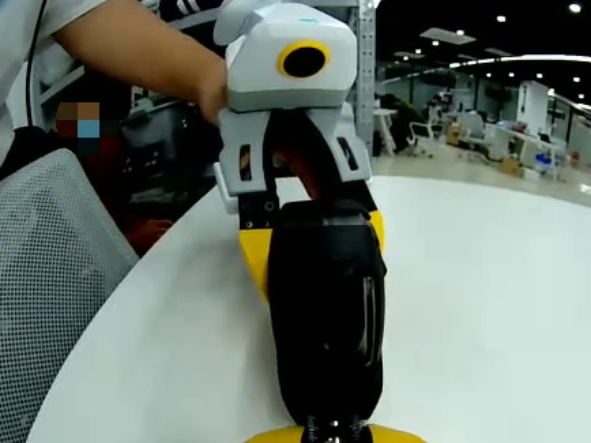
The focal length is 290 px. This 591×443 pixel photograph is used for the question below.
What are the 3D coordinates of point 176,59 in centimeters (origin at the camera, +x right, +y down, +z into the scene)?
(-12.8, -17.5, 25.1)

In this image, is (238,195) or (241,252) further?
(241,252)

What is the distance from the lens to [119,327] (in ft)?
0.630

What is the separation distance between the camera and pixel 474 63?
4301 millimetres

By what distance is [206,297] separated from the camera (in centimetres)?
22.1

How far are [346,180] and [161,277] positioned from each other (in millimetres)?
194

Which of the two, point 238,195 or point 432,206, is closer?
point 238,195

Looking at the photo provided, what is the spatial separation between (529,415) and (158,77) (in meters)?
0.413

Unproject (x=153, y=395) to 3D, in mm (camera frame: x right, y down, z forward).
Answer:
(-89, 96, 133)

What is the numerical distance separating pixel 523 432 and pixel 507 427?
11 millimetres

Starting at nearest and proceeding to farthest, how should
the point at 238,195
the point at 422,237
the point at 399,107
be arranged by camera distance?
the point at 238,195 → the point at 422,237 → the point at 399,107

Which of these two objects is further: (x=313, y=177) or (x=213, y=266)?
(x=213, y=266)

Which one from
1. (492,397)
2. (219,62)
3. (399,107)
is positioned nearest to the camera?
(492,397)

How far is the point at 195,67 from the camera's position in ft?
0.814

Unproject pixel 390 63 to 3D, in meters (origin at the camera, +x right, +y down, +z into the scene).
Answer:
(1.658, -3.179, 4.830)

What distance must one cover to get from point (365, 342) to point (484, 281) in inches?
6.56

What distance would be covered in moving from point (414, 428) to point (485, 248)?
0.225 m

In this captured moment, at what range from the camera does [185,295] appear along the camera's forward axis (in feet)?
0.743

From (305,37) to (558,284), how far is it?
298 millimetres

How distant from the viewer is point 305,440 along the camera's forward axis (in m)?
0.086

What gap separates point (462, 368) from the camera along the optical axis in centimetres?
13.1

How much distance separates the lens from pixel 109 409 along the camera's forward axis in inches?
4.76

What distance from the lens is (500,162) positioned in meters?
3.411
